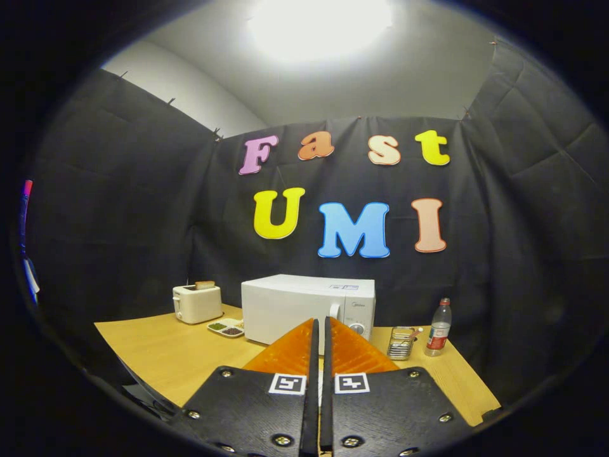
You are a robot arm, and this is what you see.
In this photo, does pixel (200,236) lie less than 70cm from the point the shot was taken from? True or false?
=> False.
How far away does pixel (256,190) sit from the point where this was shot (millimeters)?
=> Looks like 1197mm.
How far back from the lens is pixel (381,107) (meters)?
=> I'd estimate 2.080m.
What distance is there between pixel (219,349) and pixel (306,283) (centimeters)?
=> ~38.9cm
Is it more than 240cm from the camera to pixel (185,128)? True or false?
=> False.
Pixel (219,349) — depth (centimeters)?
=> It's roughly 50.4cm from the lens.
